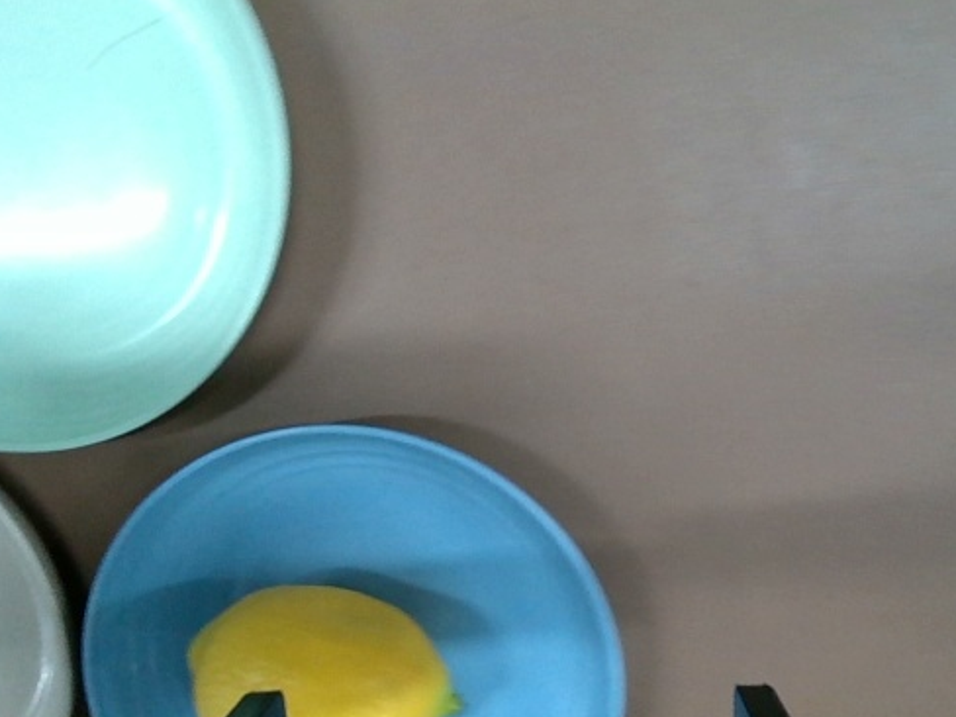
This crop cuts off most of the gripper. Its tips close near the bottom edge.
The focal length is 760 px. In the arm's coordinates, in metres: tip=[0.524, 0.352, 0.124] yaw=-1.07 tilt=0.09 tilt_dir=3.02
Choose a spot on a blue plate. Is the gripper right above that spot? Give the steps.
Blue plate: at (510, 576)
Spot straight below the gripper: (544, 538)
Gap right in the image ≈ -0.014 m
Gap up in the image ≈ -0.017 m
Image right, in the arm's axes = (cos(yaw), sin(yaw)) = (cos(-1.07), sin(-1.07)) = (0.480, -0.877)
Image up, in the arm's axes = (-sin(yaw), cos(yaw)) = (0.877, 0.480)
Move = gap right × image right + gap up × image up = -0.014 × (0.480, -0.877) + (-0.017) × (0.877, 0.480) = (-0.022, 0.004) m
New position = tip + move = (0.524, 0.352) + (-0.022, 0.004) = (0.502, 0.356) m
Distance to move = √((-0.022)² + 0.004²) = 0.022 m
Lined up (within 0.02 m)? 0.022 ≥ 0.02, so no
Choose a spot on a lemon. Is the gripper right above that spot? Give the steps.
Lemon: at (316, 676)
Spot straight below the gripper: (544, 538)
Gap right in the image ≈ -0.071 m
Gap up in the image ≈ -0.034 m
Image right, in the arm's axes = (cos(yaw), sin(yaw)) = (cos(-1.07), sin(-1.07)) = (0.480, -0.877)
Image up, in the arm's axes = (-sin(yaw), cos(yaw)) = (0.877, 0.480)
Move = gap right × image right + gap up × image up = -0.071 × (0.480, -0.877) + (-0.034) × (0.877, 0.480) = (-0.064, 0.046) m
New position = tip + move = (0.524, 0.352) + (-0.064, 0.046) = (0.460, 0.398) m
Distance to move = √((-0.064)² + 0.046²) = 0.079 m
Lined up (within 0.02 m)? 0.079 ≥ 0.02, so no
